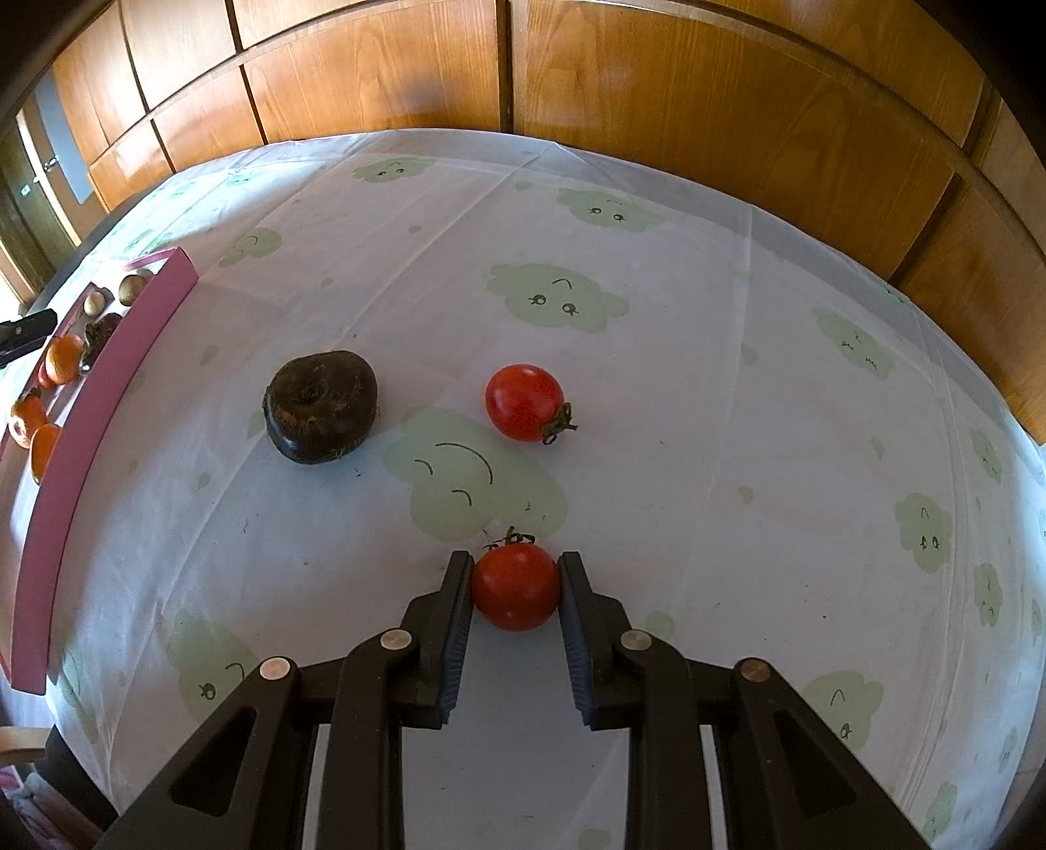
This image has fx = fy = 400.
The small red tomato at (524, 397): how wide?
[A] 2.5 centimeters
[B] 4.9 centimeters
A

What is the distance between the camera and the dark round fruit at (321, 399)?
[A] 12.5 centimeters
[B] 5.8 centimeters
A

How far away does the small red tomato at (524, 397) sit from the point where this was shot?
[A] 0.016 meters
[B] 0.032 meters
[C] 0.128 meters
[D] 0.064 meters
C

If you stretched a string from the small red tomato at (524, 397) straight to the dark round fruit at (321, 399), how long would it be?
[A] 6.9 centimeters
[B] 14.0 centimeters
A

